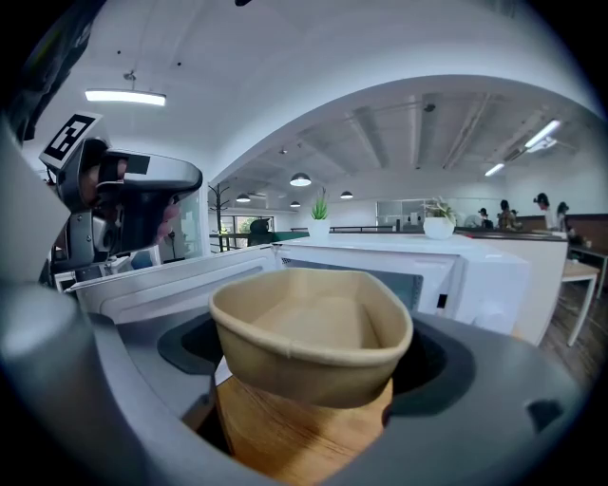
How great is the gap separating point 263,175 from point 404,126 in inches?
205.37

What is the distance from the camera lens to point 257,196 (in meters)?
5.721

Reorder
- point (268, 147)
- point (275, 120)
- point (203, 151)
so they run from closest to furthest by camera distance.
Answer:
point (275, 120) < point (268, 147) < point (203, 151)

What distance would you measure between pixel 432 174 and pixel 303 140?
541.6 cm

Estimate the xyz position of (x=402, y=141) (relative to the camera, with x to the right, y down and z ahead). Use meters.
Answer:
(2.935, -3.003, 3.338)

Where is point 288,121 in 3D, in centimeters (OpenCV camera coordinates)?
(-17.8, -126.3, 124.5)

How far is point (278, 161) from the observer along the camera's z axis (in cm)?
469.2

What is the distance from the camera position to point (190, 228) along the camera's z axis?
2.812 meters

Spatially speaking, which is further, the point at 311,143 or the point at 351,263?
the point at 311,143

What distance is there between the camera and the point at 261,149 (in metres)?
1.719

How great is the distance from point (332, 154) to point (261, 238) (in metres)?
4.402

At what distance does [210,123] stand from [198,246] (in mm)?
2830

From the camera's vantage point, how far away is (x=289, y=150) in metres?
4.029

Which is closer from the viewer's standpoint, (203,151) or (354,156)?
(203,151)

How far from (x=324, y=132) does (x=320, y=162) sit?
5.375ft

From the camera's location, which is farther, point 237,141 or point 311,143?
point 311,143

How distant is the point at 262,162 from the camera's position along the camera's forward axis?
4.580m

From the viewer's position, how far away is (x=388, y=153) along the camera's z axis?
4.117m

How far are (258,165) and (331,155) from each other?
8.532 feet

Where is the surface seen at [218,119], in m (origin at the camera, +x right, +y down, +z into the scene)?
(-1.962, -2.746, 2.345)

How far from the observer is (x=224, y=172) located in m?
2.294

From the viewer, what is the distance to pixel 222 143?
7.495 ft

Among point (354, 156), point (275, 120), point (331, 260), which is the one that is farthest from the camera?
point (354, 156)
